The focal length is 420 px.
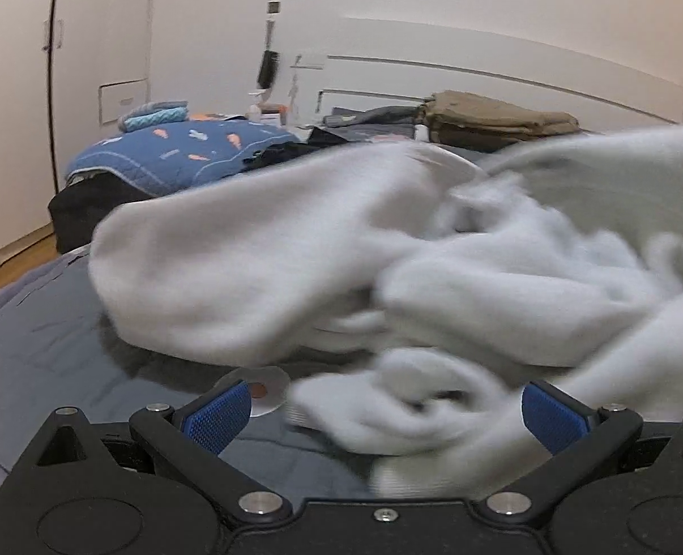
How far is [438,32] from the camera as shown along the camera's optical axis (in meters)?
1.591

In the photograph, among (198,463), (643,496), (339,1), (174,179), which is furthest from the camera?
(339,1)

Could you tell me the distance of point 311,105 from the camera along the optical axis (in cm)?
191.8

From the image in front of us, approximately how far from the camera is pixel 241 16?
181.7 cm

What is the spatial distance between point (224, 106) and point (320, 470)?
2.131 metres

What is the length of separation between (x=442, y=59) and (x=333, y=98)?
525mm

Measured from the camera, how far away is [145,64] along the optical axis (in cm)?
200.0

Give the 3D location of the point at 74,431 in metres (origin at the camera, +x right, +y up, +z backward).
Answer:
(-0.063, -0.035, -0.079)

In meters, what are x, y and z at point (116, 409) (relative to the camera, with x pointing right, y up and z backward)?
(-0.190, -0.108, -0.307)

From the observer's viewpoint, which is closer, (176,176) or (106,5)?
(176,176)

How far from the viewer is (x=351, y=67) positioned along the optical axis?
175.3 cm

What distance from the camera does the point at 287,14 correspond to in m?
1.764

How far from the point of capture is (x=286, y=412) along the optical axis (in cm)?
32.7

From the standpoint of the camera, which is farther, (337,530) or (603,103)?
(603,103)

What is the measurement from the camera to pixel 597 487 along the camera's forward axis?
54 mm

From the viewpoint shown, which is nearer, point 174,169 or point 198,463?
point 198,463

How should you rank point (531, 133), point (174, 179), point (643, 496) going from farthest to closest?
point (531, 133)
point (174, 179)
point (643, 496)

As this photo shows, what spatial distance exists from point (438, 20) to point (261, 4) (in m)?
0.872

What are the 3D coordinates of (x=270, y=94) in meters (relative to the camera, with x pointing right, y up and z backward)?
(-0.373, 0.914, -1.972)

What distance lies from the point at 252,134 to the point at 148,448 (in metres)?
1.224

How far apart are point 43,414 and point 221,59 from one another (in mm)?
2100

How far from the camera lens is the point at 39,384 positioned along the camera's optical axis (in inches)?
12.32

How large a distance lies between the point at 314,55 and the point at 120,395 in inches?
73.93
